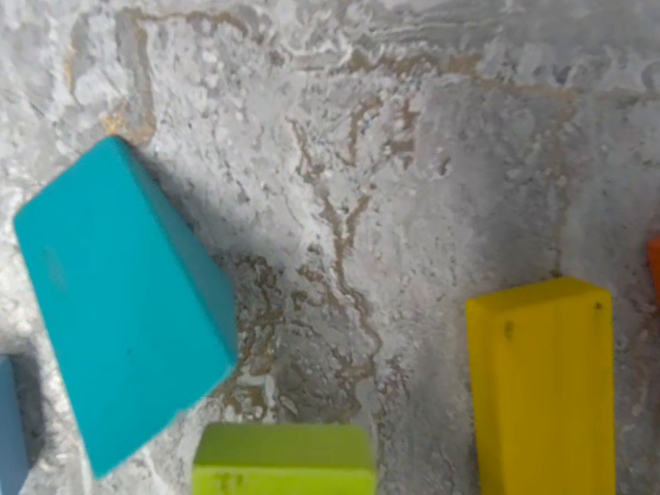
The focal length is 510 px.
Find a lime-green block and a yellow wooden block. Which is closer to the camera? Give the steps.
Lime-green block: at (281, 479), depth ≈ 7.8 cm
Yellow wooden block: at (538, 331), depth ≈ 11.5 cm
Compare the depths: 7.8 < 11.5
Closer to the camera: lime-green block
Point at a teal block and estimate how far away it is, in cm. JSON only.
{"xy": [135, 293], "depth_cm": 8.9}
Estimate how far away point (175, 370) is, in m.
0.08
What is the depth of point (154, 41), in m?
0.10
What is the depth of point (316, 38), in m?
0.11
